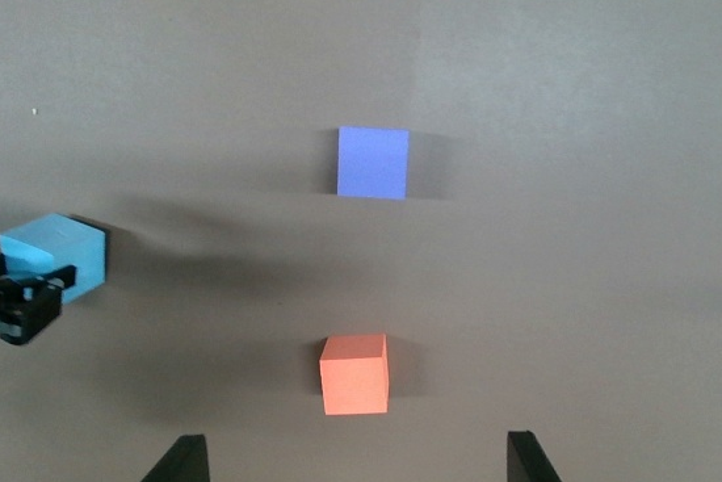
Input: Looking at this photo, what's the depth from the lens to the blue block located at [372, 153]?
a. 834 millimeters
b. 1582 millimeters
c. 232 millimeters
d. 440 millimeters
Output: d
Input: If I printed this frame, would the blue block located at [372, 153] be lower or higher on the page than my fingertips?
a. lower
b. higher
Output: b
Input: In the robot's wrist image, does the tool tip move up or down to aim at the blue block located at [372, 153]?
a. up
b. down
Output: a
